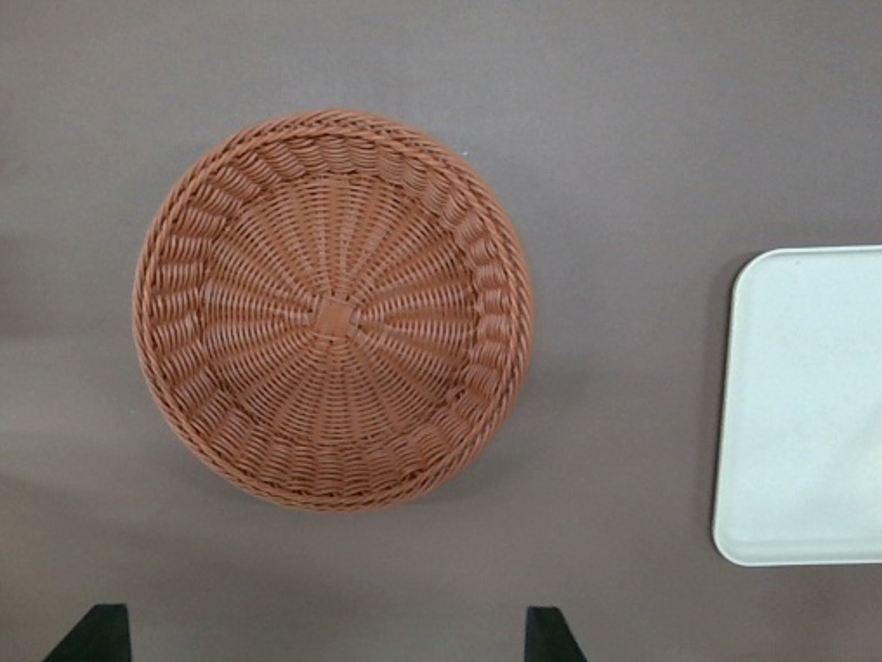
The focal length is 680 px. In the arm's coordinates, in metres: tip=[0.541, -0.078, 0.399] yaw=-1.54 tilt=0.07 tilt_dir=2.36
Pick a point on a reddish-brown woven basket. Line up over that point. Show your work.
Reddish-brown woven basket: at (334, 296)
Going straight down, the gripper lands at: (388, 364)
Error right in the image: about -0.042 m
Error up in the image: about 0.054 m
Image right, in the arm's axes = (cos(yaw), sin(yaw)) = (cos(-1.54), sin(-1.54)) = (0.031, -1.000)
Image up, in the arm's axes = (-sin(yaw), cos(yaw)) = (1.000, 0.031)
Move = error right * image right + error up * image up = -0.042 * (0.031, -1.000) + 0.054 * (1.000, 0.031) = (0.053, 0.044) m
Goal = tip + move = (0.541, -0.078) + (0.053, 0.044) = (0.594, -0.034) m
Length of the move = sqrt(0.053^2 + 0.044^2) = 0.069 m
Lined up before moving (within 0.02 m)? 0.069 >= 0.02, so no
